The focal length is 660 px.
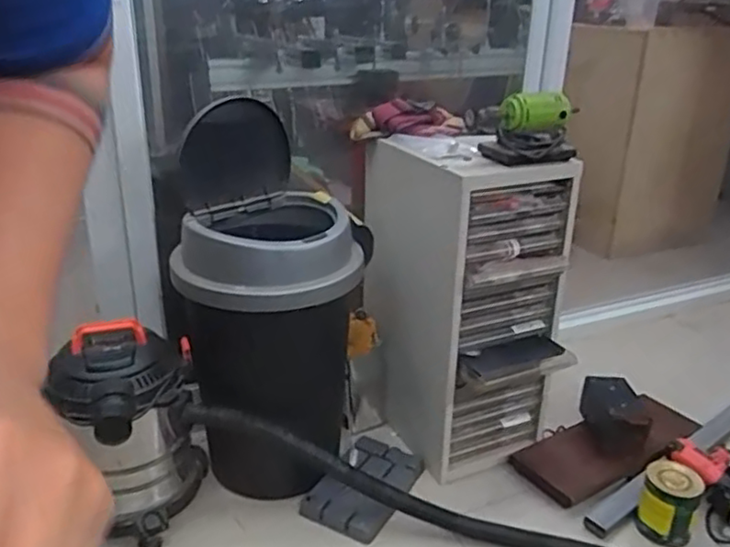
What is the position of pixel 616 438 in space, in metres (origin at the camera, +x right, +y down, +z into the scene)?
(0.578, 0.379, 1.531)

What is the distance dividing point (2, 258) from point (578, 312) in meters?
2.338

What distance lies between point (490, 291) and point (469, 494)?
49.6 centimetres

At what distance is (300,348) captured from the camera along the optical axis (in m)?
1.434

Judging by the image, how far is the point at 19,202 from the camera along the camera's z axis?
340mm

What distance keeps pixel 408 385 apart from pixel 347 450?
0.744 feet

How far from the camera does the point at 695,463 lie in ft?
4.748

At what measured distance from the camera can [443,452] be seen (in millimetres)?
1445

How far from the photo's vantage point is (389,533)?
1334mm

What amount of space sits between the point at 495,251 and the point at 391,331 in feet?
1.211

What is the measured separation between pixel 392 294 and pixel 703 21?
6.124 ft

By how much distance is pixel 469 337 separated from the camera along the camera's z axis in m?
1.369

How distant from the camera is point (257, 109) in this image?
129.7cm

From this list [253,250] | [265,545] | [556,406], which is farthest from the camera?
[556,406]

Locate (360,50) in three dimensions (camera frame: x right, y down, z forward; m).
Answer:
(-0.011, -0.561, 1.673)

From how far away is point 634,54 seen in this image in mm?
2518

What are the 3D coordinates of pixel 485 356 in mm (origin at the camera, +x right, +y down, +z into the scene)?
(251, 174, 1389)

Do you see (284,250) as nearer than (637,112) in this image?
Yes

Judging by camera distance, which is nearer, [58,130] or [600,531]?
[58,130]

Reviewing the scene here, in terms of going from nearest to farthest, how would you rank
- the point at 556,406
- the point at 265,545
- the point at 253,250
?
the point at 253,250
the point at 265,545
the point at 556,406

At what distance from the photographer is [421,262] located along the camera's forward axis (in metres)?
1.377

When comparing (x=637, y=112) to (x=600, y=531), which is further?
(x=637, y=112)

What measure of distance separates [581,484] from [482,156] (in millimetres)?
744
